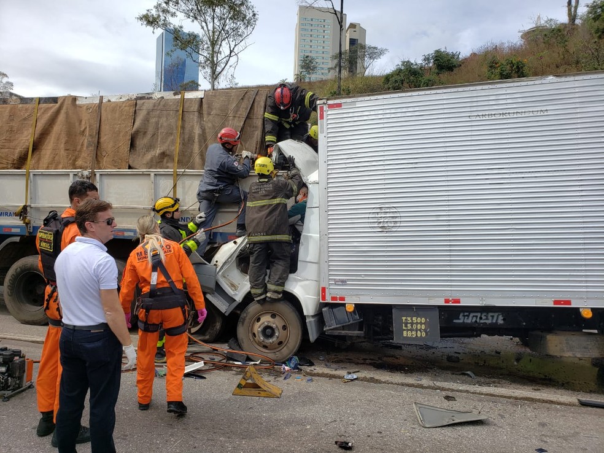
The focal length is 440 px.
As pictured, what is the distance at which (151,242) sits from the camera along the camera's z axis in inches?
142

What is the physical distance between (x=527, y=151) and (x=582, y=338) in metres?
1.86

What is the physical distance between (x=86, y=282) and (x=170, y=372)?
1.41 m

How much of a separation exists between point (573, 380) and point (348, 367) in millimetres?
2487

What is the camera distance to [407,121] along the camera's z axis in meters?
4.46

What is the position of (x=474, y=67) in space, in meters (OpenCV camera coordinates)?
(8.71, -8.03, 22.08)

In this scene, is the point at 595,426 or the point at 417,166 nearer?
the point at 595,426

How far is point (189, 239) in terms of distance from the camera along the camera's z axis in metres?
4.68

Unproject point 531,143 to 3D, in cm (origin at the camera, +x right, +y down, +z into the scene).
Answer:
(218, -78, 416)

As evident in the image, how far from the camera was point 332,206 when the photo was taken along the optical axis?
4637mm

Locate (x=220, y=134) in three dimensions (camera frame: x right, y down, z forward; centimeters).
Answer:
(-103, -117, 554)

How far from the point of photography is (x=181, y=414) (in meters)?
3.58

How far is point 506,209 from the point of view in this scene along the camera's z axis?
4.18 metres

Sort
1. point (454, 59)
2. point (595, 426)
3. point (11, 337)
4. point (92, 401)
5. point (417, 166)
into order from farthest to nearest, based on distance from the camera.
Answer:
point (454, 59) > point (11, 337) > point (417, 166) > point (595, 426) > point (92, 401)

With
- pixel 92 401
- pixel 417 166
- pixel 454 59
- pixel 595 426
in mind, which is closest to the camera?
pixel 92 401

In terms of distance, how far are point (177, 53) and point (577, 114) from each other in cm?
2249

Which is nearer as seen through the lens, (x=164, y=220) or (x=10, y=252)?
(x=164, y=220)

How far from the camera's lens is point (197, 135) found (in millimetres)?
6008

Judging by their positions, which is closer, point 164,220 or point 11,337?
point 164,220

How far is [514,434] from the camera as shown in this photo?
3.40 m

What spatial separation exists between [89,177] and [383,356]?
15.3 feet

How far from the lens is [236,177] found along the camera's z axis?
5438 millimetres

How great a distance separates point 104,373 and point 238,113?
4.23m
